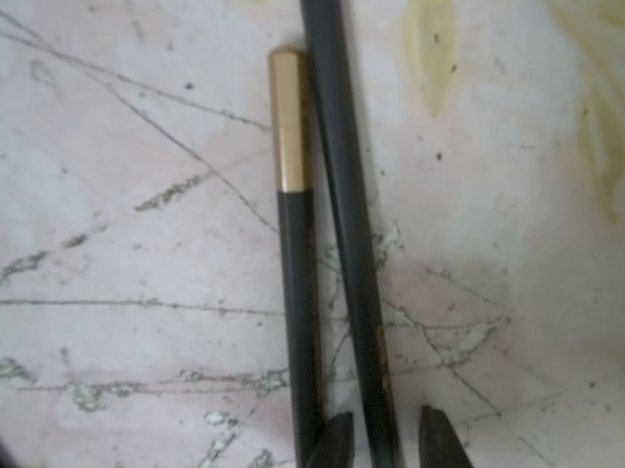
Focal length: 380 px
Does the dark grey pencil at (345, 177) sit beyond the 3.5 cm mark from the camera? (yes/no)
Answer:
yes
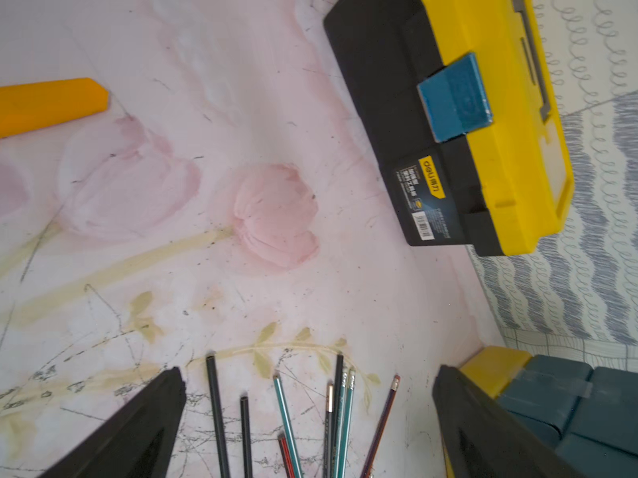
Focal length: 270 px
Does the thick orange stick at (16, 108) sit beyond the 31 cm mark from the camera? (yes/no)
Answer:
no
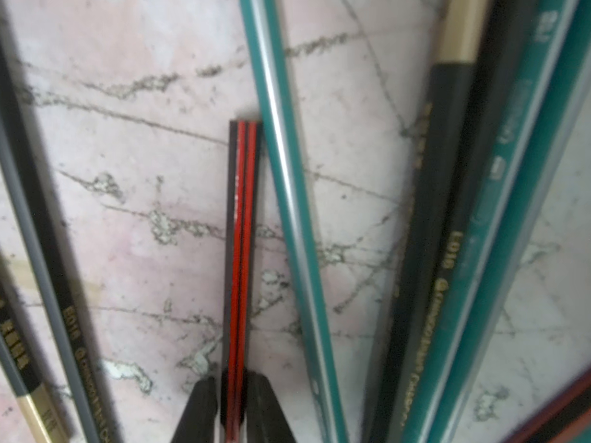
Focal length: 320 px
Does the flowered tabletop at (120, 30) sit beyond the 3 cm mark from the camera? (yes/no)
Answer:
yes
